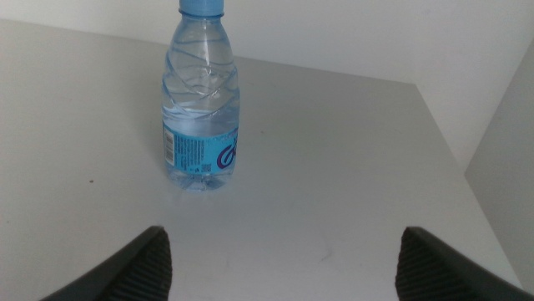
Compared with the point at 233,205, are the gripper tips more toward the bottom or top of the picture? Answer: bottom
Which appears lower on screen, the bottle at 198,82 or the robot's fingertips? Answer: the robot's fingertips
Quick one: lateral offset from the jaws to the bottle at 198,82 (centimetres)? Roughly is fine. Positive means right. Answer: -6
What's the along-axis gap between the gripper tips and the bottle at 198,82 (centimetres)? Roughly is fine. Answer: 19
